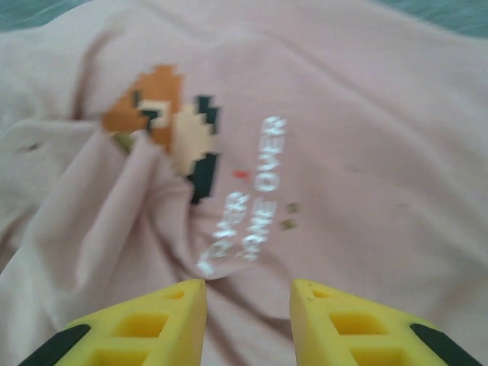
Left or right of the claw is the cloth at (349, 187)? Right
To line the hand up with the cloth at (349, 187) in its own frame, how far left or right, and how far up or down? 7.1 centimetres to the right, then 2.3 centimetres down
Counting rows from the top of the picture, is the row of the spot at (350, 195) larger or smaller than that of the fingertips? Smaller
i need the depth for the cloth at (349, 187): 20.8 centimetres
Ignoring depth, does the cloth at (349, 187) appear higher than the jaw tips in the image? Yes
